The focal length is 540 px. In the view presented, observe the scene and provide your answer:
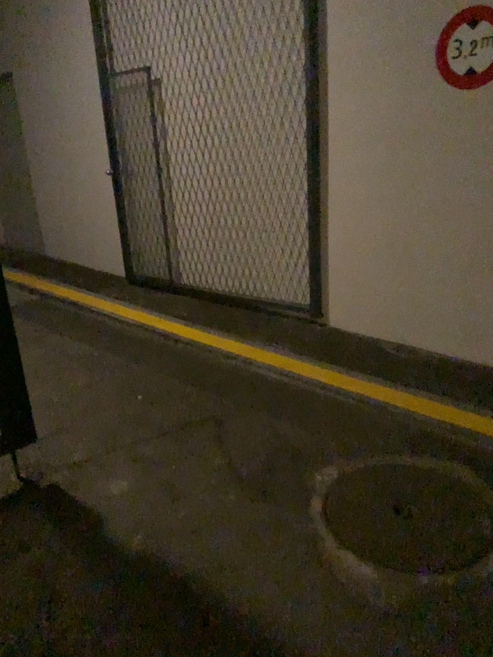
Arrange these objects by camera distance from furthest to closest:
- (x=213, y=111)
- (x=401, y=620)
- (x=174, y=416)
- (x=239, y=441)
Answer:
1. (x=213, y=111)
2. (x=174, y=416)
3. (x=239, y=441)
4. (x=401, y=620)

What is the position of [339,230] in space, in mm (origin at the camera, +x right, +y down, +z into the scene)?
(640, -674, 3709)

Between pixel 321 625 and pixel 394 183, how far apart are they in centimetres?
253

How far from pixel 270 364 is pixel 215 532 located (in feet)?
4.99

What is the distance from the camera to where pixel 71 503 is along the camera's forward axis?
2340mm

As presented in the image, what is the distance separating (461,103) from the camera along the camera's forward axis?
9.61 feet

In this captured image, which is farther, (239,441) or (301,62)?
(301,62)

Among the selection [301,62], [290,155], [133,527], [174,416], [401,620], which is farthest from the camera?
[290,155]

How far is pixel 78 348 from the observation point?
160 inches

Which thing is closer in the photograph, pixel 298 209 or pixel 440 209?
pixel 440 209

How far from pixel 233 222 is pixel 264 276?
20.3 inches

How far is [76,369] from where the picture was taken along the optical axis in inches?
145

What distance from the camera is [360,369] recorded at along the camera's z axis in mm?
3357

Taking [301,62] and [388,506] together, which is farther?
[301,62]

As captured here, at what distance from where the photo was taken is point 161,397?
3.24 metres

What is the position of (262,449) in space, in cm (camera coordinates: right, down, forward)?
(8, 59, 266)

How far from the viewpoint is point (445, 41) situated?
2.87 metres

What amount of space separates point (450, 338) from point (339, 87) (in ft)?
5.64

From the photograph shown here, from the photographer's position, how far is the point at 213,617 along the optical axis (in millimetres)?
1753

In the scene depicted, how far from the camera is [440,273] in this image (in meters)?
3.29

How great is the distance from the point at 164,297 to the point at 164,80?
1849 millimetres

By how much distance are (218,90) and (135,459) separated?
2891mm

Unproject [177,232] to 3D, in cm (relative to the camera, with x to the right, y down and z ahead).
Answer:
(-63, -87, 491)
